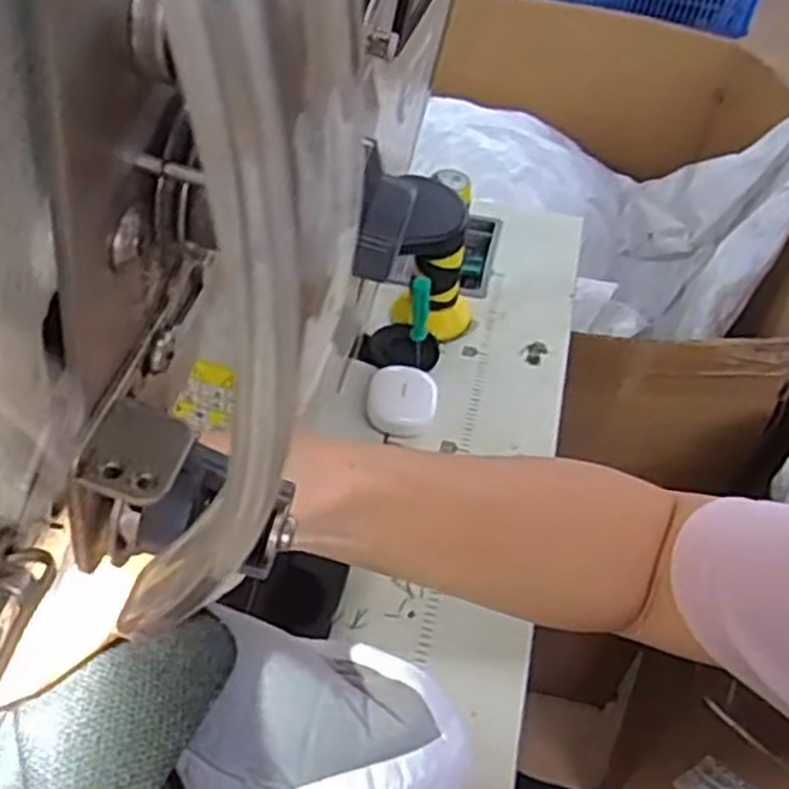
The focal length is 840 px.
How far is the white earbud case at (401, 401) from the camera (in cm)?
58.4
